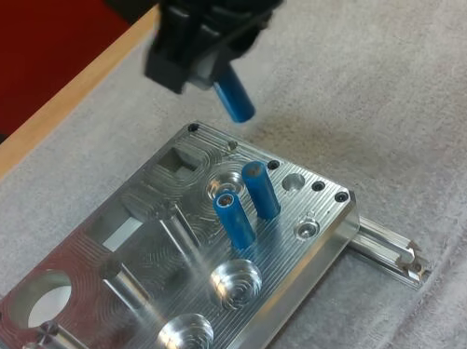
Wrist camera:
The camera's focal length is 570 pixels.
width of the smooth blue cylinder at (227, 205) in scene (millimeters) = 18
